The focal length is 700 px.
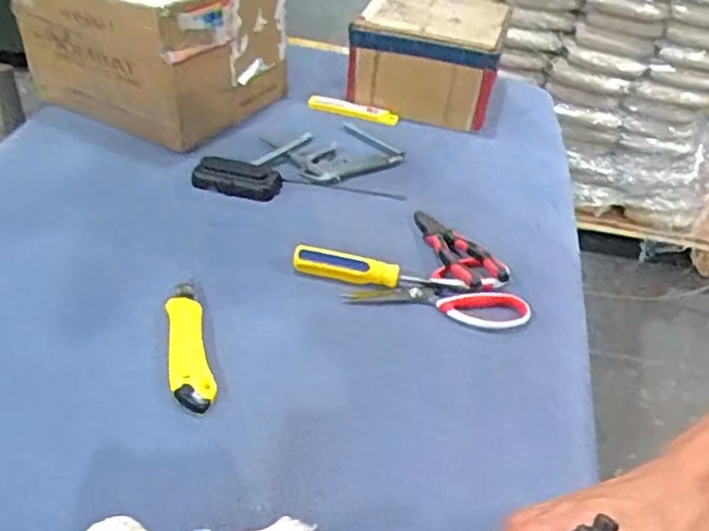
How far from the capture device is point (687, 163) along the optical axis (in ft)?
6.335

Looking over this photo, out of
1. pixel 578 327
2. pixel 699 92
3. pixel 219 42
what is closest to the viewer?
pixel 578 327

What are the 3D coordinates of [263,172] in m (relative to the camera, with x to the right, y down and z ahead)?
(-0.119, -0.122, 0.920)

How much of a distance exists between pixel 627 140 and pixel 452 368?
4.668 feet

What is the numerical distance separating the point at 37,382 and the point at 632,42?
1.608 m

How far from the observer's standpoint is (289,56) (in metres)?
1.029

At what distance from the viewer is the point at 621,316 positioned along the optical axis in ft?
6.204

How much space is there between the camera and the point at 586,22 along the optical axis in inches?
67.63

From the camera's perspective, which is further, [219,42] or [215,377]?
[219,42]

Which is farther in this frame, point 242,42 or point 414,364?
point 242,42

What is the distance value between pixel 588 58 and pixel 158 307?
56.31 inches

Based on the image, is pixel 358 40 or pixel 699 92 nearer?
pixel 358 40

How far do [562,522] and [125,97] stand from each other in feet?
2.921

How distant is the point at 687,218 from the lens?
6.618 ft

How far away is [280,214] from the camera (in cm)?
86.4

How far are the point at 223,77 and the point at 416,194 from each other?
0.313m

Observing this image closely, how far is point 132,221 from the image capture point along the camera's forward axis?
0.870 m

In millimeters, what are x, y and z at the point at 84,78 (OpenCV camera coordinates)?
(-377, -261, 984)

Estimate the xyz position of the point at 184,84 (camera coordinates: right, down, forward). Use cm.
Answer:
(-22.9, -24.5, 95.2)

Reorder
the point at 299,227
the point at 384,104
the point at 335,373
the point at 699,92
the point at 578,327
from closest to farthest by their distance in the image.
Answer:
the point at 335,373
the point at 578,327
the point at 299,227
the point at 384,104
the point at 699,92

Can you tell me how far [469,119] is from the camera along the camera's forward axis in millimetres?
1057

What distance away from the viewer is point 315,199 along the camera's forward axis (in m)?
0.892

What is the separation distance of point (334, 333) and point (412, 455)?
15.0 cm
